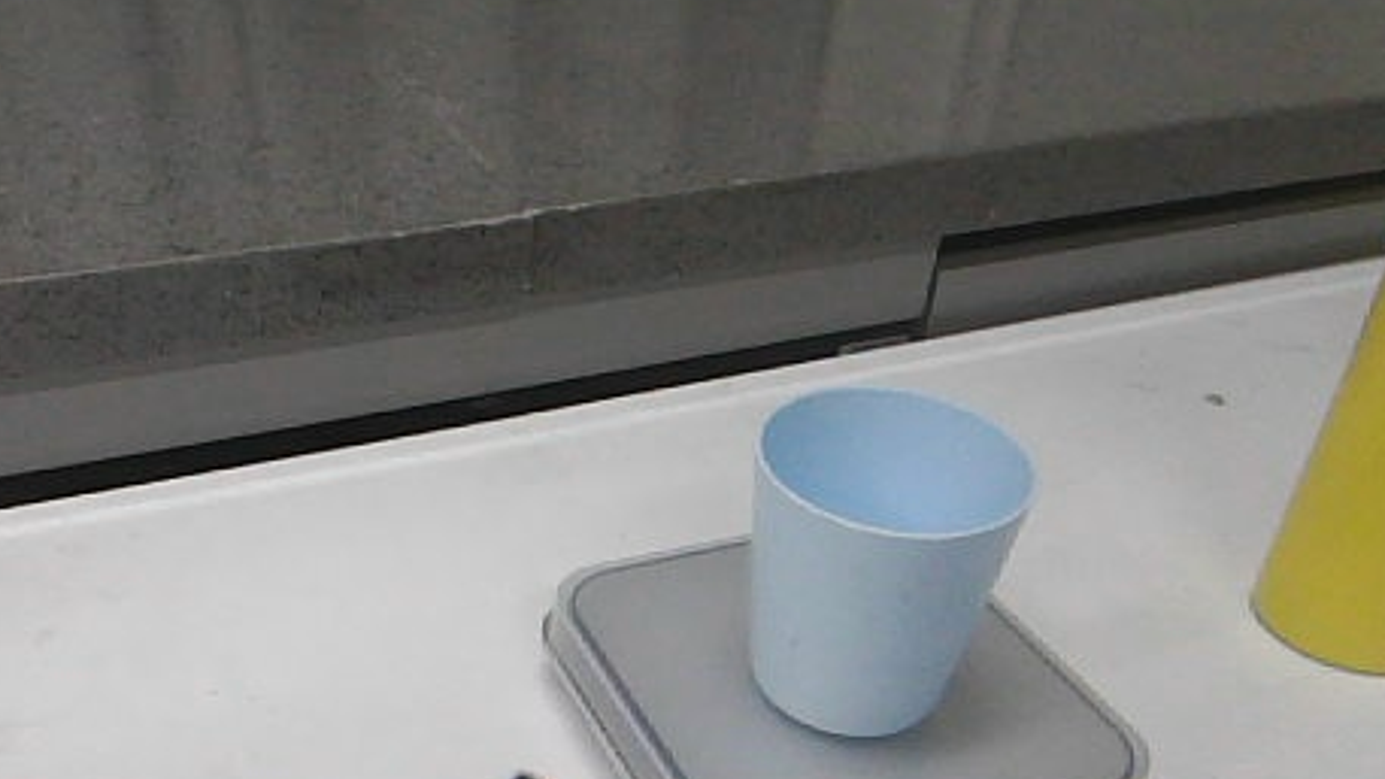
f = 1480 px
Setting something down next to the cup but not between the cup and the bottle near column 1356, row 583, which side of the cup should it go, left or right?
Left.
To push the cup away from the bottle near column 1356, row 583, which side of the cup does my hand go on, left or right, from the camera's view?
Right.
